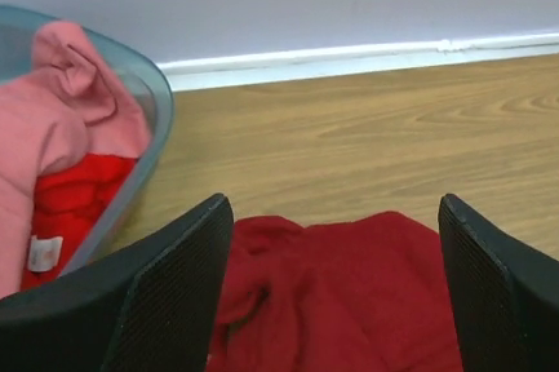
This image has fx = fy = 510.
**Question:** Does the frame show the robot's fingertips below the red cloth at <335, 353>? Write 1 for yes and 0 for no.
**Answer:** 0

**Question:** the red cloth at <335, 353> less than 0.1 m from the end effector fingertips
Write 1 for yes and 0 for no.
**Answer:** 0

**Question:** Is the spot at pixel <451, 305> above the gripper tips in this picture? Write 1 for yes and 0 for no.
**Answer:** 0

